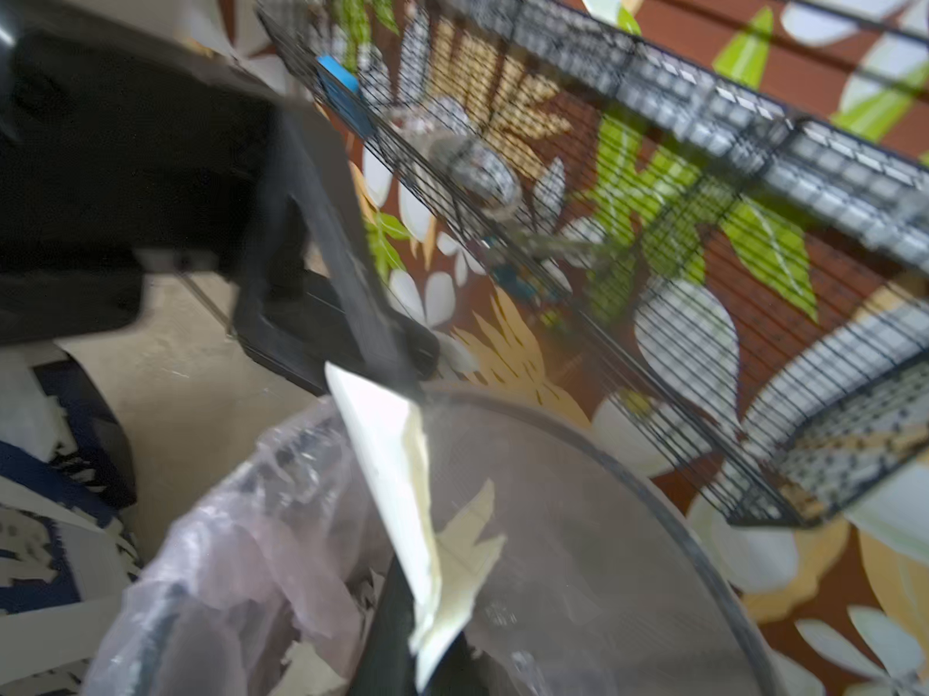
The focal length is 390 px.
For the TCP to aim directly at the torn white paper scrap near (304,670), the required in-plane correction is 6cm to the left and 14cm down.
The move that takes the tool tip to the torn receipt strip, in its own frame, is 1cm to the right, 1cm up and 1cm back.
